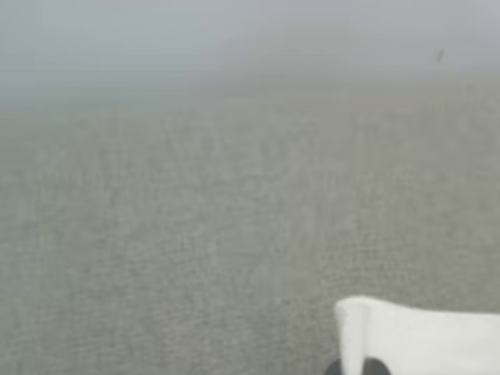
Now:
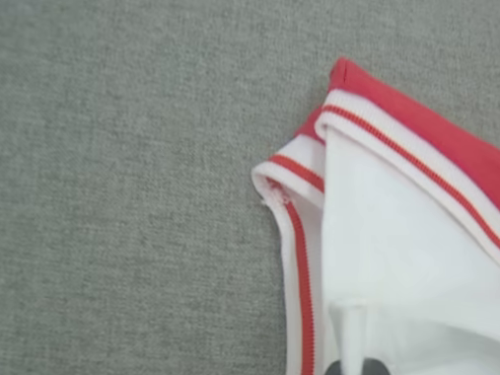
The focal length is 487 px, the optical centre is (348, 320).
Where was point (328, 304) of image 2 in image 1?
moved
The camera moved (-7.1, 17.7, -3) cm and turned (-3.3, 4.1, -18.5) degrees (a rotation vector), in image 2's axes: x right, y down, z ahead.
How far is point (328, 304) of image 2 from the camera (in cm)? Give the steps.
Match in image 1: it moved, so can't triangulate
Estimated depth ~ 13.3 cm
